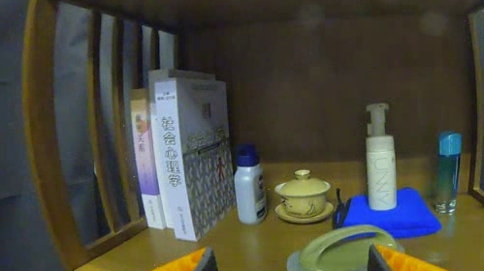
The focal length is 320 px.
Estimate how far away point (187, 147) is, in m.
0.390
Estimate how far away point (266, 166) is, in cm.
56.0
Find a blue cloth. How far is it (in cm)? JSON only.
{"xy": [400, 215], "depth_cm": 40.3}
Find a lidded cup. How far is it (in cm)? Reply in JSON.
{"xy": [304, 195], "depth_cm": 42.3}
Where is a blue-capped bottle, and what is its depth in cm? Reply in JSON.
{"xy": [449, 171], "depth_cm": 42.2}
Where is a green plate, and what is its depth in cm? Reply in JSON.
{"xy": [341, 251], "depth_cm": 29.9}
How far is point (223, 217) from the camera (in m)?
0.473
